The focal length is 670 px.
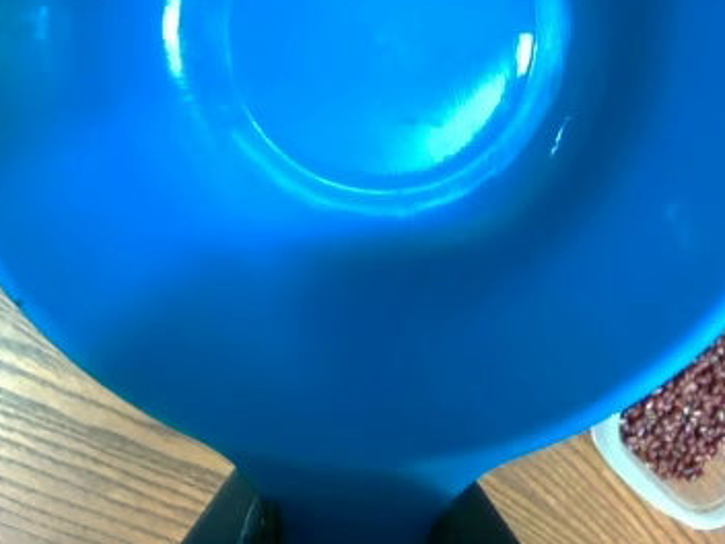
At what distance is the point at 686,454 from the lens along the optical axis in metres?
0.412

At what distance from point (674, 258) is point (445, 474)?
34 mm

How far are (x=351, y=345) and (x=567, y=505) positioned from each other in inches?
16.60

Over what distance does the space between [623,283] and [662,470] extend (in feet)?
1.236

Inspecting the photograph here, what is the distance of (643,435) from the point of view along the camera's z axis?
382 millimetres

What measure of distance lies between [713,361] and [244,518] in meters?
0.392

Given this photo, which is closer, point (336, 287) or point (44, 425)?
point (336, 287)

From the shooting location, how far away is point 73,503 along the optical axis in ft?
1.114

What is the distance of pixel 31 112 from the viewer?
3.19 inches

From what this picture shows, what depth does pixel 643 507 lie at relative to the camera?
493 mm

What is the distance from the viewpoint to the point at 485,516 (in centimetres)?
7.3

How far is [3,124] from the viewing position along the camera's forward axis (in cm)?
7.6

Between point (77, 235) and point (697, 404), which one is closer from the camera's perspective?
point (77, 235)

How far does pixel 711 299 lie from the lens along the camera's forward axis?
6.5 cm

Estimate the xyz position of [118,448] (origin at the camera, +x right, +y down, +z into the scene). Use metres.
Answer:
(-0.121, 0.087, 0.337)

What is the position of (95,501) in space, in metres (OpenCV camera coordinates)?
(-0.135, 0.116, 0.344)

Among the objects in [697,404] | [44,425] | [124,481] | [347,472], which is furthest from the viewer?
[697,404]

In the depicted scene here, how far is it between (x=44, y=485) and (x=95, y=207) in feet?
0.966

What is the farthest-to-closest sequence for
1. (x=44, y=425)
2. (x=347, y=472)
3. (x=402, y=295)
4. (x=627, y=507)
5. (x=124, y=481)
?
(x=627, y=507) → (x=124, y=481) → (x=44, y=425) → (x=402, y=295) → (x=347, y=472)

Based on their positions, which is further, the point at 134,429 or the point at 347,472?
the point at 134,429

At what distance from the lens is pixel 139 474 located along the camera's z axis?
13.62 inches

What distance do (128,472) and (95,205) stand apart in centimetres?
29.2

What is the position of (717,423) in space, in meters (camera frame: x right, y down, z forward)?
(0.221, 0.094, 0.416)
